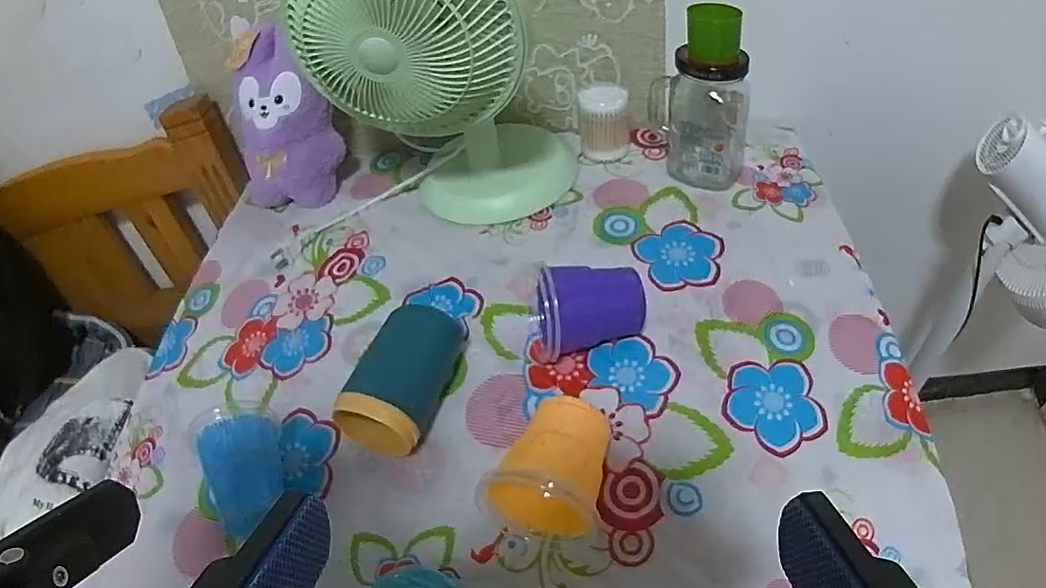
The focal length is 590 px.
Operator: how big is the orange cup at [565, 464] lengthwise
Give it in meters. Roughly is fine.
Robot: 0.09 m
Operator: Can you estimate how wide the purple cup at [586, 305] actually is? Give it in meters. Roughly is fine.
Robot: 0.06 m
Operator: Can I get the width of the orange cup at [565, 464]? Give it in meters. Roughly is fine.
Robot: 0.06 m
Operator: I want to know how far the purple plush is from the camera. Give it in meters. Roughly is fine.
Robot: 0.59 m
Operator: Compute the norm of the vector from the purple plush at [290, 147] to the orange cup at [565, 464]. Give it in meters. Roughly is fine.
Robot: 0.49 m
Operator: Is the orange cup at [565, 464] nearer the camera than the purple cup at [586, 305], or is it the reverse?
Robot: the orange cup
